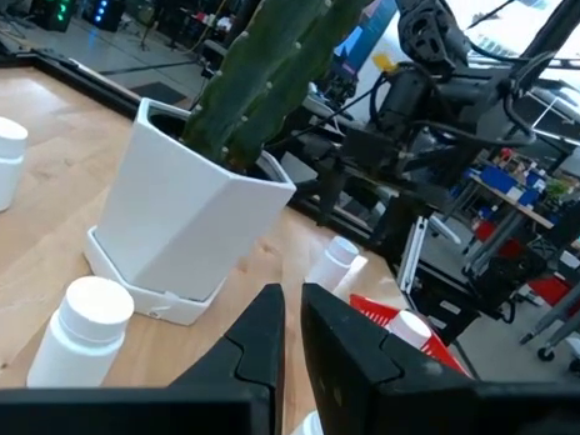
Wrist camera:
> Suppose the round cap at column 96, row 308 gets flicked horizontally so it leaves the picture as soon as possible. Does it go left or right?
Left
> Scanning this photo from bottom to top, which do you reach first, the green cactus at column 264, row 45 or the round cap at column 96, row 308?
The round cap
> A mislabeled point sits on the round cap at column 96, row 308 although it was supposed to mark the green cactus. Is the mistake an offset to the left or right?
Left
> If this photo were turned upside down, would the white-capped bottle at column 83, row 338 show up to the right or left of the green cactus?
Right
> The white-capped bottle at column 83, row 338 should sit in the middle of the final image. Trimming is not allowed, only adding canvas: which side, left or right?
Left
